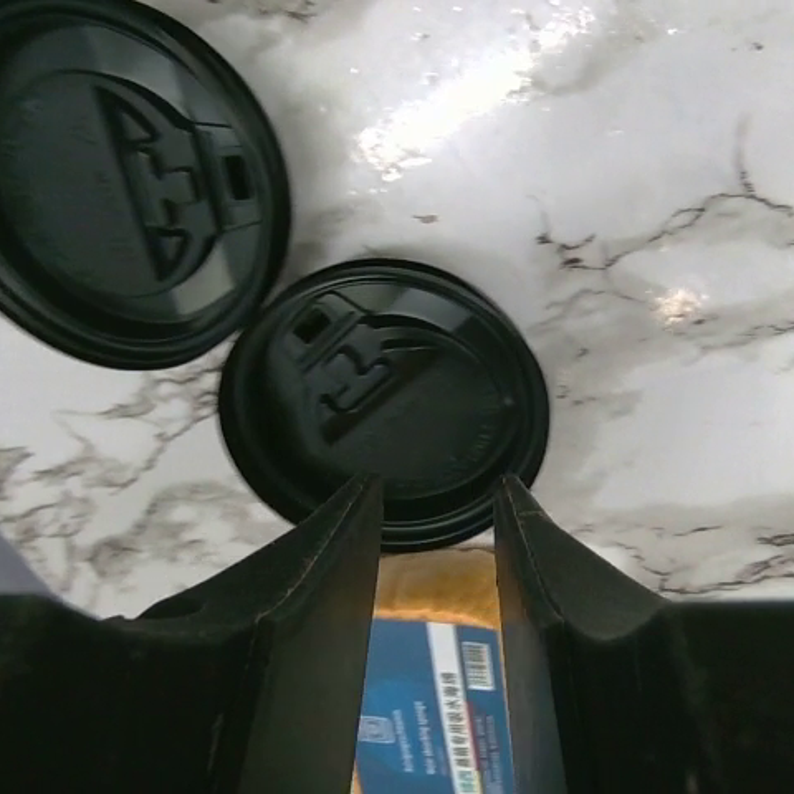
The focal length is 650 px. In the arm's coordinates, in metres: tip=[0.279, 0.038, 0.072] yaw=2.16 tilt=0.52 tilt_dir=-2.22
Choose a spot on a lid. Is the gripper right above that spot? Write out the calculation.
Lid: pixel (384, 371)
Spot straight below the gripper: (472, 408)
Gap right in the image ≈ -0.026 m
Gap up in the image ≈ 0.012 m
Image right, in the arm's axes = (cos(yaw), sin(yaw)) = (cos(2.16), sin(2.16)) = (-0.556, 0.831)
Image up, in the arm's axes = (-sin(yaw), cos(yaw)) = (-0.831, -0.556)
Move = gap right × image right + gap up × image up = -0.026 × (-0.556, 0.831) + 0.012 × (-0.831, -0.556) = (0.004, -0.028) m
New position = tip + move = (0.279, 0.038) + (0.004, -0.028) = (0.283, 0.010) m
Distance to move = √(0.004² + (-0.028)²) = 0.028 m
Lined up (within 0.02 m)? 0.028 ≥ 0.02, so no
